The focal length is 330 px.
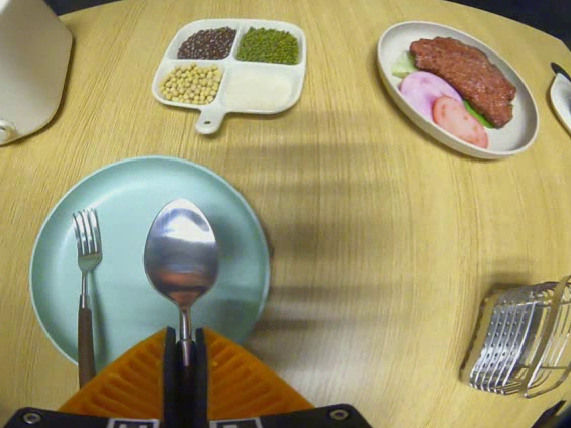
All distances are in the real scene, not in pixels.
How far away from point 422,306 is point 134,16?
58.1cm

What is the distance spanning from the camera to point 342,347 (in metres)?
0.242

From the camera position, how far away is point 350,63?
13.39 inches

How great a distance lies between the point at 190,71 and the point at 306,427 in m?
0.371

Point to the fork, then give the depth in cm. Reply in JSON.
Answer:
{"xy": [85, 280], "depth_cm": 23.7}

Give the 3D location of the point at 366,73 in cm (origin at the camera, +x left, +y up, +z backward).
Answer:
(-10.1, 17.4, -33.4)

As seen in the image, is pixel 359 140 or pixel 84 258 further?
pixel 359 140

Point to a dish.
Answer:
(568, 105)

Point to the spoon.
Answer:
(181, 256)

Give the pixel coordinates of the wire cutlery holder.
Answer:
(534, 334)

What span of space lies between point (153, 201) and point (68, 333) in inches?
6.19

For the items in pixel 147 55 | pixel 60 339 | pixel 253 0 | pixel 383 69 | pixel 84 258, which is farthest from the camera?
pixel 253 0

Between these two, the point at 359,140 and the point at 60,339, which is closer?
the point at 60,339

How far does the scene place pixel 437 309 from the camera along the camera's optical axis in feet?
0.825

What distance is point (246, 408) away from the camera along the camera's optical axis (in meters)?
0.083

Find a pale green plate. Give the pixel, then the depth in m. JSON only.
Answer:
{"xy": [228, 223], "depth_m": 0.261}

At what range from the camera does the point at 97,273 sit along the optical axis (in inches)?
9.93

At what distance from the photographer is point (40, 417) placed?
51 mm

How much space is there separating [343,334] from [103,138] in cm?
32.4

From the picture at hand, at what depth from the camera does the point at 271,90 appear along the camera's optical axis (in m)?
0.311

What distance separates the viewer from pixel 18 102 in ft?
0.842

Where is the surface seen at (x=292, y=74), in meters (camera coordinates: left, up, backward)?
(-0.015, 0.163, -0.316)
